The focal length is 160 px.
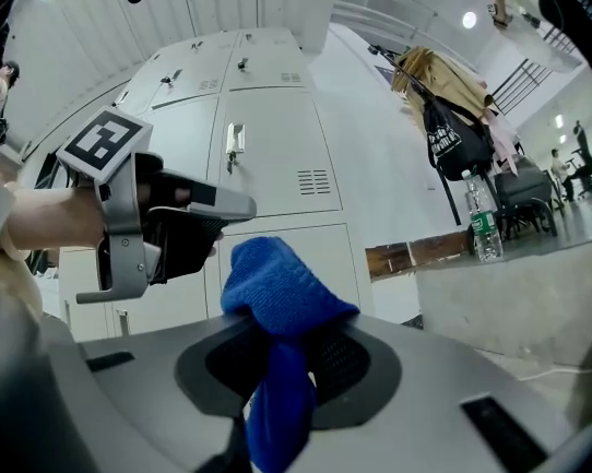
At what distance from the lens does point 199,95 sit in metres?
0.39

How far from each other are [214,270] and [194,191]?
0.21 m

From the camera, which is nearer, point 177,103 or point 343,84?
point 177,103

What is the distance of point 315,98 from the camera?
42.4cm

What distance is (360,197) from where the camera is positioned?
2.882 ft

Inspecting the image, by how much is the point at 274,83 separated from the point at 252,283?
638 mm

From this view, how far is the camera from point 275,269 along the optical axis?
0.301 ft

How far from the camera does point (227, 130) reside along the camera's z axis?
366 mm

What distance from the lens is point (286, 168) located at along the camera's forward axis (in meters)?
0.36

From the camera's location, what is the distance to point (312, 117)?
0.40 meters

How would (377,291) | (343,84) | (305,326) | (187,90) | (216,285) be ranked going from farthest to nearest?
(343,84)
(377,291)
(187,90)
(216,285)
(305,326)

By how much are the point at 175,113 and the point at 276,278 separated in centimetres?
61.7

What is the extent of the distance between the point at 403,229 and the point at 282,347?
1.00m

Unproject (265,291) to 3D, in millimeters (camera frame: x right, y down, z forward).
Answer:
(-16, 30, 88)

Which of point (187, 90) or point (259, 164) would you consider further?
point (187, 90)

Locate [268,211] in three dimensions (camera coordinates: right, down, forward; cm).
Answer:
(-5.7, -5.1, 33.1)

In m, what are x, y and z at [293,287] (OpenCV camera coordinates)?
(-0.001, 0.027, 0.086)

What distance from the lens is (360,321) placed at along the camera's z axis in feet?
0.26

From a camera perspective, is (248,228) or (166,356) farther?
(248,228)

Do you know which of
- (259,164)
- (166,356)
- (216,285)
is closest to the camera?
(166,356)

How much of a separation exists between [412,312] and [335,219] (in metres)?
0.67

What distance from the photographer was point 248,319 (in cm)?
8.2

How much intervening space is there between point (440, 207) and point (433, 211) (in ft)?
0.36
